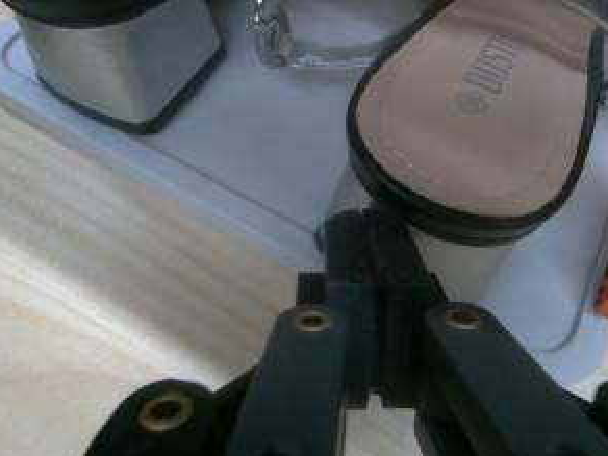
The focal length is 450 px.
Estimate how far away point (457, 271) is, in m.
0.096
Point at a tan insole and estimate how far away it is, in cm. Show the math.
Position in the image: (471, 103)
Edge pixels: (397, 52), (578, 142)
Apparent size = √((578 − 397)² + (142 − 52)²) = 202 px
Physical size ≈ 4.4 cm
Depth = focal length × physical size / apparent size = 450 × 4.4 / 202 = 9.8 cm
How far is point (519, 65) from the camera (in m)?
0.107
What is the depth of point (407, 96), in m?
0.096
